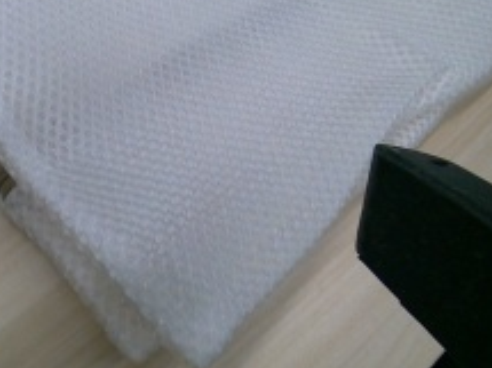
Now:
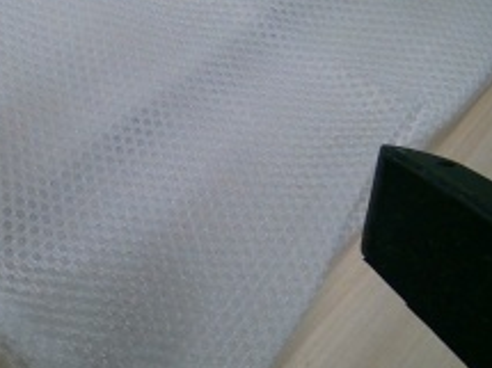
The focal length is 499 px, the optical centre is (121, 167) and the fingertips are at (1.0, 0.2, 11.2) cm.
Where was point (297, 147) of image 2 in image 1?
[329, 92]
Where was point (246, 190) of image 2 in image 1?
[277, 123]
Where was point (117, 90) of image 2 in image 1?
[167, 26]
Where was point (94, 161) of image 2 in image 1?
[144, 83]
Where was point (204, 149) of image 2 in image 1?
[243, 85]
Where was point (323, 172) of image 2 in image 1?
[352, 114]
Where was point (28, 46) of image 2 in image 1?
out of view
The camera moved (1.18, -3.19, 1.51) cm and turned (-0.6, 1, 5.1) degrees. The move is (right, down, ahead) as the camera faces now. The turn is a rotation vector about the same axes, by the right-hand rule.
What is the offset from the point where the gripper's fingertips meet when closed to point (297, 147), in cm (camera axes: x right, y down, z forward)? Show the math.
Match in image 1: (329, 92)
Lens distortion: small
Corrected for the turn = (329, 92) rotated by (0.6, -1, -5.1) degrees = (312, 69)
Disparity in y = 69 - 147 = -78 px
Pixels from centre = 69 - 167 = -98 px
Depth = (focal length · move down - pixels from centre · move ahead) / disparity = (499 · (-3.19) - (-98) · 1.51) / (-78) = (-1591.81 - (-147.98)) / (-78) = -1443.83 / (-78) = 18.5 cm
Right of the camera = (x - centre x) · depth / focal length = (297 - 121) · 18.5 / 499 = 6.5 cm
Down from the camera = (y - centre y) · depth / focal length = (147 - 167) · 18.5 / 499 = -0.7 cm
From the fingertips = (right, down, depth) - fingertips = (6.5, -0.7, 18.5) - (1.0, 0.2, 11.2) = (5.5, -0.9, 7.3) cm
Is that point where the fingertips would close? no
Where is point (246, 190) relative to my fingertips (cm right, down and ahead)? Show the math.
Match in image 1: (277, 123)
Lens distortion: small
Corrected for the turn = (277, 123) rotated by (0.6, -1, -5.1) degrees = (263, 105)
Disparity in y = 105 - 190 = -85 px
Pixels from centre = 105 - 167 = -62 px
Depth = (focal length · move down - pixels from centre · move ahead) / disparity = (499 · (-3.19) - (-62) · 1.51) / (-85) = (-1591.81 - (-93.62)) / (-85) = -1498.19 / (-85) = 17.6 cm
Right of the camera = (x - centre x) · depth / focal length = (246 - 121) · 17.6 / 499 = 4.4 cm
Down from the camera = (y - centre y) · depth / focal length = (190 - 167) · 17.6 / 499 = 0.8 cm
From the fingertips = (right, down, depth) - fingertips = (4.4, 0.8, 17.6) - (1.0, 0.2, 11.2) = (3.4, 0.6, 6.4) cm
Is that point where the fingertips would close? no
